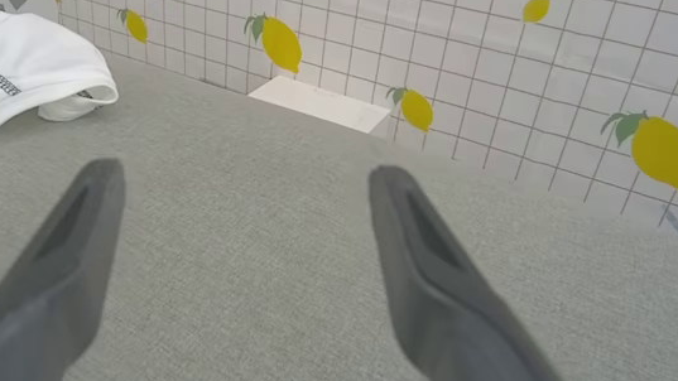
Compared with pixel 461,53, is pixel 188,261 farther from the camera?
No.

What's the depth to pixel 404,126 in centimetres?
About 103 centimetres.

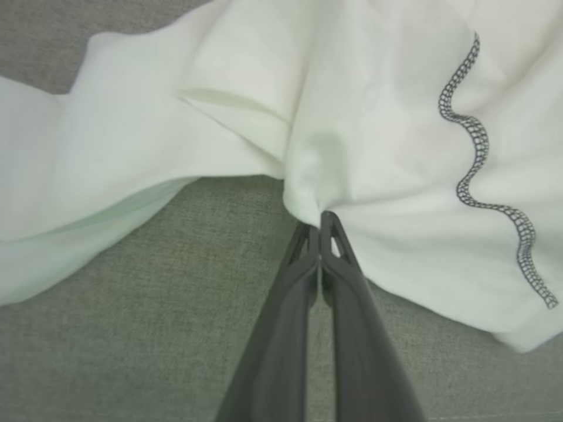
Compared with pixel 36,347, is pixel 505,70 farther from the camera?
Yes.

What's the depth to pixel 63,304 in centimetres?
About 11 centimetres.

